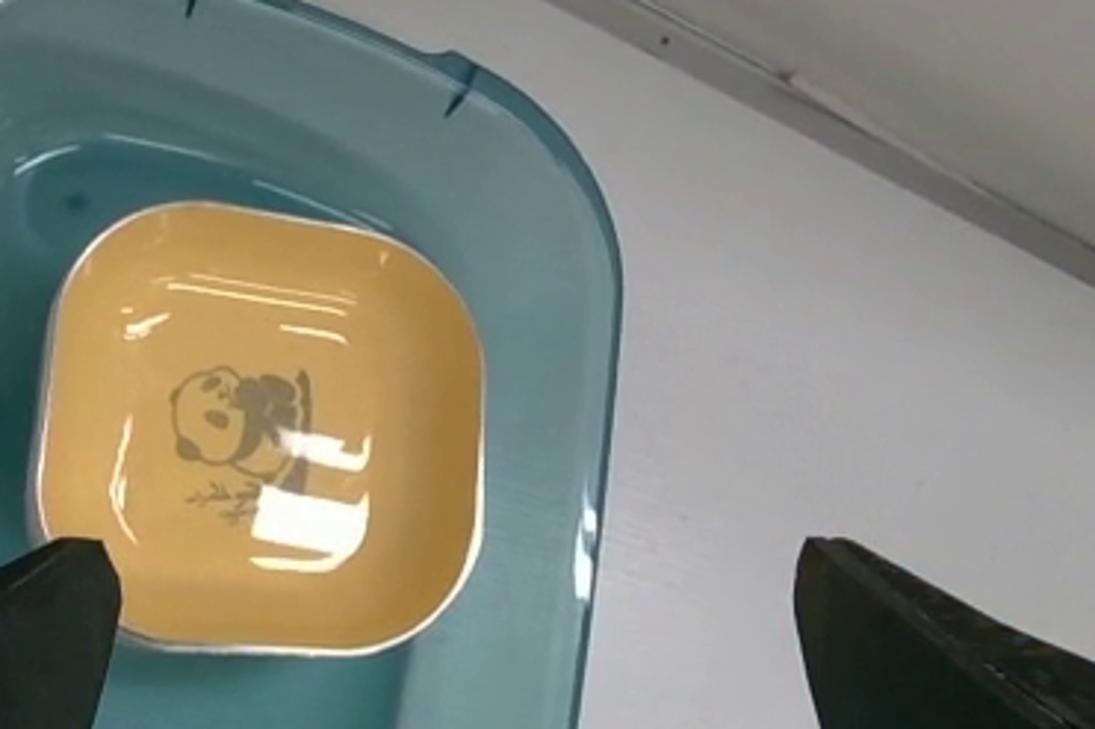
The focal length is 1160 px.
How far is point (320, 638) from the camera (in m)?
0.37
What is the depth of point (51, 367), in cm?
35.0
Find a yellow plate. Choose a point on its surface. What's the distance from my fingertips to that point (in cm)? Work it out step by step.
Where the fingertips would meet: at (450, 564), depth: about 14.9 cm
Yellow plate: at (261, 391), depth: about 39.8 cm
Ahead = object depth - fingertip depth = 39.8 - 14.9 = 24.9 cm
Right of the fingertips: about -7.5 cm
Down from the fingertips: about -3.3 cm
Distance = sqrt(ahead^2 + right^2 + down^2) = sqrt(24.9^2 + (-7.5)^2 + (-3.3)^2) = 26.2 cm
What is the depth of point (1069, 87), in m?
0.58
